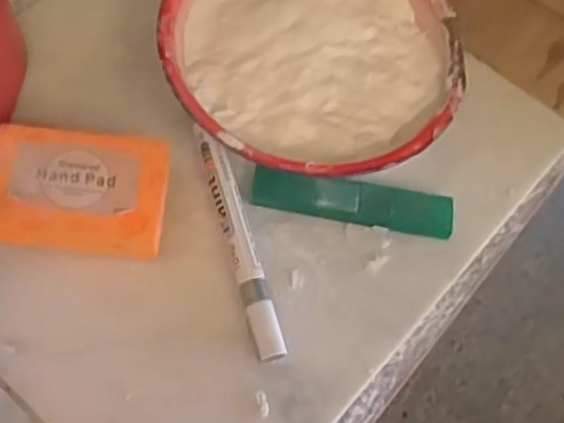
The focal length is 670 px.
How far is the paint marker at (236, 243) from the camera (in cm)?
37.0
